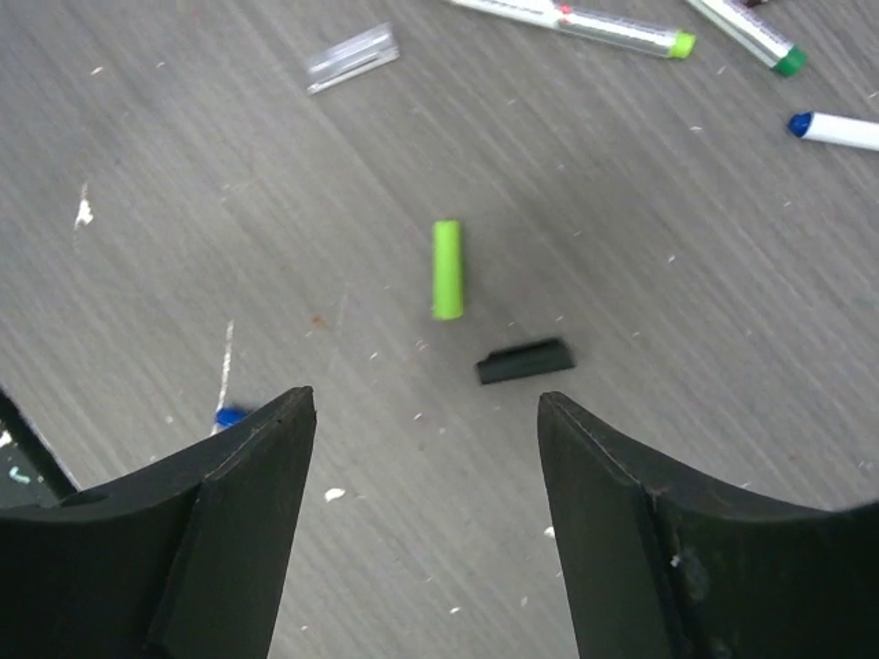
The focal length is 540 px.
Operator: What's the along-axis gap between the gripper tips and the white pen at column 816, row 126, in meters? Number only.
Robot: 0.114
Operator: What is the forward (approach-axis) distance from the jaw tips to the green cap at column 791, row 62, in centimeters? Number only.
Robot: 13.3
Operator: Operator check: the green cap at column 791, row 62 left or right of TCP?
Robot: right
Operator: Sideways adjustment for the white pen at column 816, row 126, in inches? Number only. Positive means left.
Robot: -6.0
